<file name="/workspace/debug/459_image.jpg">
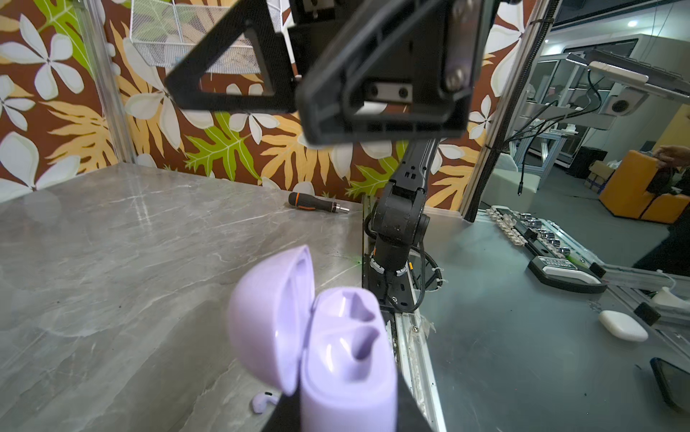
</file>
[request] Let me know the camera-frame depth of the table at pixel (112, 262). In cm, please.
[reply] 38.1
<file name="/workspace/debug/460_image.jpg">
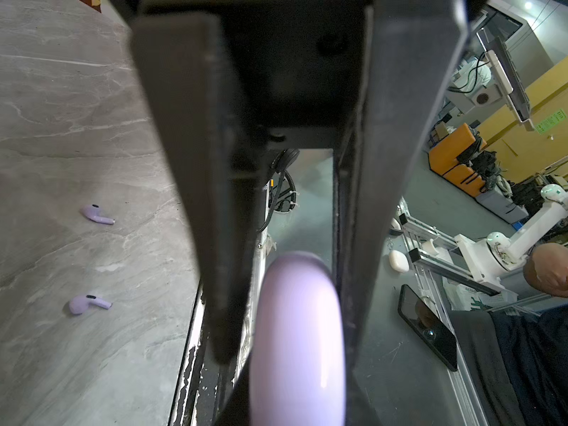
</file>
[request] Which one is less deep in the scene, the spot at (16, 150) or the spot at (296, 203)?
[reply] spot at (16, 150)
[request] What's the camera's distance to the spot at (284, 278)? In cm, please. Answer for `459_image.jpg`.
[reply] 6.1
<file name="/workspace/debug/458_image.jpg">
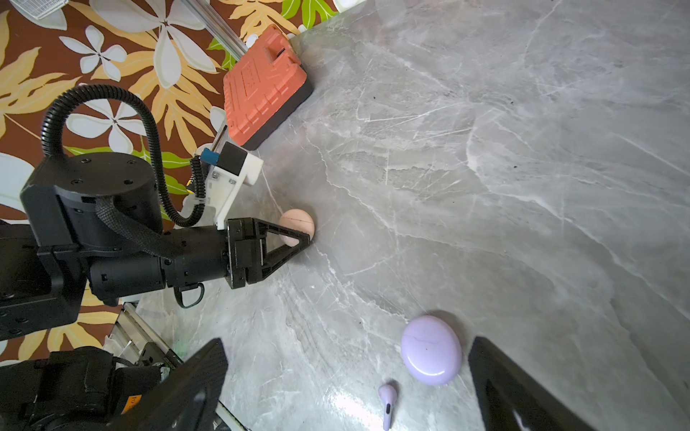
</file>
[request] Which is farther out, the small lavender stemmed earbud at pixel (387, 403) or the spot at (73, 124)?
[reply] spot at (73, 124)
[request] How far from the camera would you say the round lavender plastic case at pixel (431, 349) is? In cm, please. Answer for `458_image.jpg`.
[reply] 19.8
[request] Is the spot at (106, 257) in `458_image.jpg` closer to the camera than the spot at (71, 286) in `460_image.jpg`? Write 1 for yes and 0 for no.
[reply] 1
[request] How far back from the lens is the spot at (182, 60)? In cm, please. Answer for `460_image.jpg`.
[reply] 5.4
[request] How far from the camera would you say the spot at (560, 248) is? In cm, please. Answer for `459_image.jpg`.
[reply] 57.5
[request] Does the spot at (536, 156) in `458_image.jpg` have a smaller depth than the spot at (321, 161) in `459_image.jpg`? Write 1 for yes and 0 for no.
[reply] 1
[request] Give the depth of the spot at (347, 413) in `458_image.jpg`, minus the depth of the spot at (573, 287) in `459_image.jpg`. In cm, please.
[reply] -23.8
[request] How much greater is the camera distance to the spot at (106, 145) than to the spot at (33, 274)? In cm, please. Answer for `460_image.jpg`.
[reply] 10.5
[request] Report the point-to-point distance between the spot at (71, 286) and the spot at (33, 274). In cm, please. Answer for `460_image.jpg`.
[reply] 3.2
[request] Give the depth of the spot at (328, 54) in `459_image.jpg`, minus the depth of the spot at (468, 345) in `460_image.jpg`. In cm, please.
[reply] -60.5
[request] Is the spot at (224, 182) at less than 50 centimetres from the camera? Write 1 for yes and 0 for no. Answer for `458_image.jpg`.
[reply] 1
